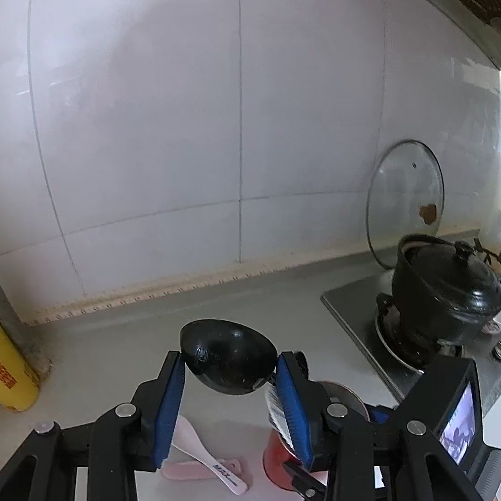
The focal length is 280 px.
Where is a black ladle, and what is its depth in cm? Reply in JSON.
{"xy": [227, 355], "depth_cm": 11.3}
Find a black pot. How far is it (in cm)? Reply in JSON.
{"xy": [447, 292], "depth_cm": 29.4}
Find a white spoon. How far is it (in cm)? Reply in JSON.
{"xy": [185, 440], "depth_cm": 31.1}
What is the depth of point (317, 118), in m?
0.38
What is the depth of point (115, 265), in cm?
44.0
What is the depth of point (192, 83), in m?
0.30
